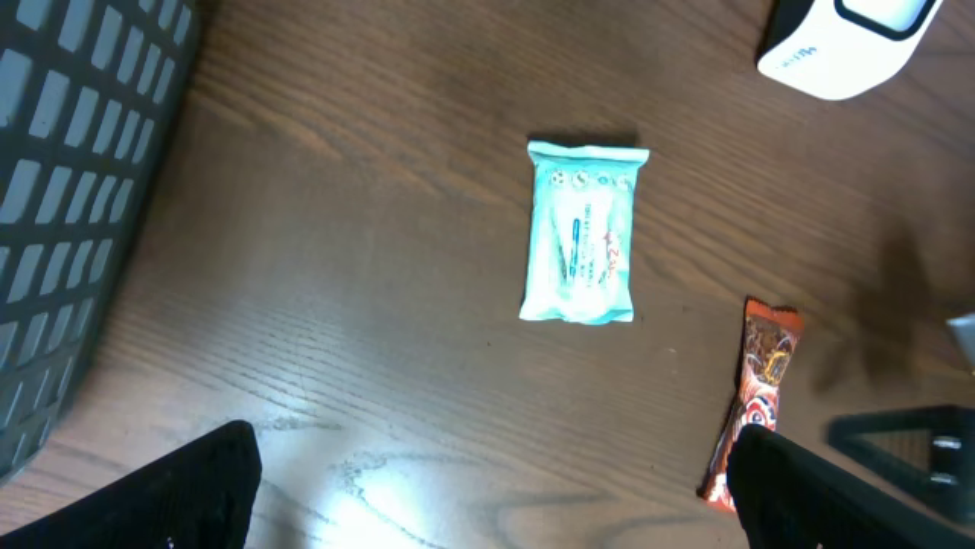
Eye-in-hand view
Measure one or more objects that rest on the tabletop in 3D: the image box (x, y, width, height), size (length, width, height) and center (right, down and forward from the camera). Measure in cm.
- light blue packet: [519, 140, 132, 185]; [12.8, 8.0, 3.5]; [6.8, -2.9, 36.7] cm

